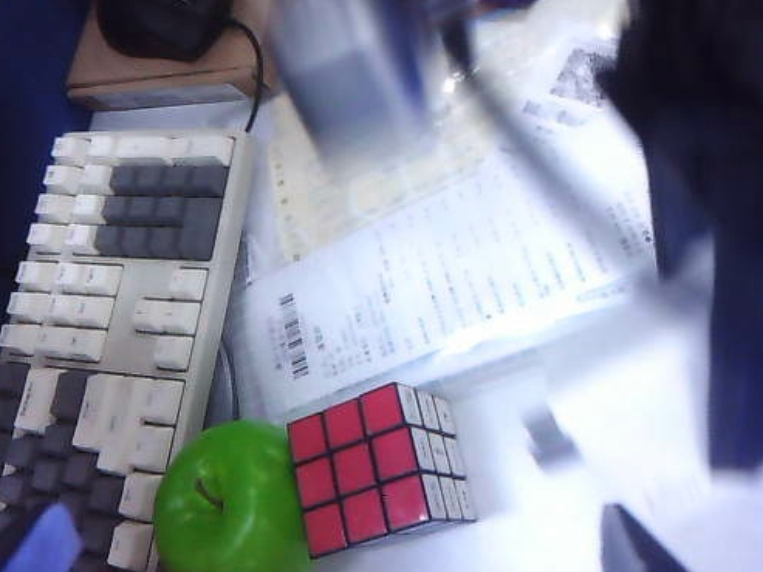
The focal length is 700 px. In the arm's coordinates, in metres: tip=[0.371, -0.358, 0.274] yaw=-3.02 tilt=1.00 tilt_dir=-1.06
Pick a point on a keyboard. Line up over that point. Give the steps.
Keyboard: at (98, 384)
Going straight down, the gripper lands at: (667, 528)
Offset right in the image: about -0.280 m
Offset up in the image: about 0.066 m
Image right, in the arm's axes = (cos(yaw), sin(yaw)) = (cos(-3.02), sin(-3.02)) = (-0.993, -0.121)
Image up, in the arm's axes = (-sin(yaw), cos(yaw)) = (0.121, -0.993)
Move = offset right * image right + offset up * image up = -0.280 * (-0.993, -0.121) + 0.066 * (0.121, -0.993) = (0.286, -0.032) m
Target = tip + move = (0.371, -0.358) + (0.286, -0.032) = (0.657, -0.390) m
Distance to move = sqrt(0.286^2 + (-0.032)^2) = 0.288 m
Lined up before the move (within 0.02 m)? 0.288 >= 0.02, so no
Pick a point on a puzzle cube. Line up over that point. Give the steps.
Puzzle cube: at (376, 458)
Going straight down, the gripper lands at: (667, 528)
Offset right in the image: about -0.101 m
Offset up in the image: about 0.023 m
Image right, in the arm's axes = (cos(yaw), sin(yaw)) = (cos(-3.02), sin(-3.02)) = (-0.993, -0.121)
Image up, in the arm's axes = (-sin(yaw), cos(yaw)) = (0.121, -0.993)
Move = offset right * image right + offset up * image up = -0.101 * (-0.993, -0.121) + 0.023 * (0.121, -0.993) = (0.103, -0.011) m
Target = tip + move = (0.371, -0.358) + (0.103, -0.011) = (0.474, -0.369) m
Distance to move = sqrt(0.103^2 + (-0.011)^2) = 0.104 m
Lined up before the move (within 0.02 m)? 0.104 >= 0.02, so no
